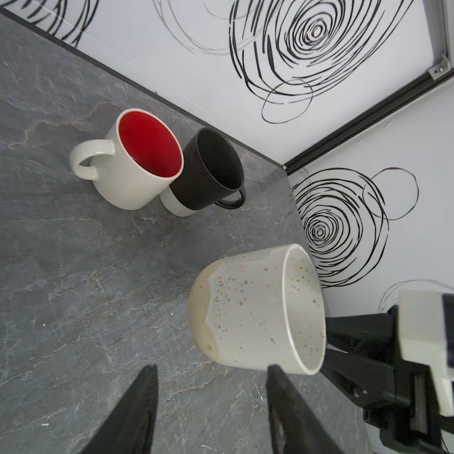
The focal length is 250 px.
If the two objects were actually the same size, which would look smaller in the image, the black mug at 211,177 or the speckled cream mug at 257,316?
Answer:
the black mug
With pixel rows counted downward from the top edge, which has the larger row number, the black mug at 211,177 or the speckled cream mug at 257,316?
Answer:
the speckled cream mug
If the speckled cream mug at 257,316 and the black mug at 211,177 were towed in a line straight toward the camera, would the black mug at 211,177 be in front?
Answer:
no
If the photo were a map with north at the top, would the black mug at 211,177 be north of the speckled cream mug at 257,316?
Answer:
yes
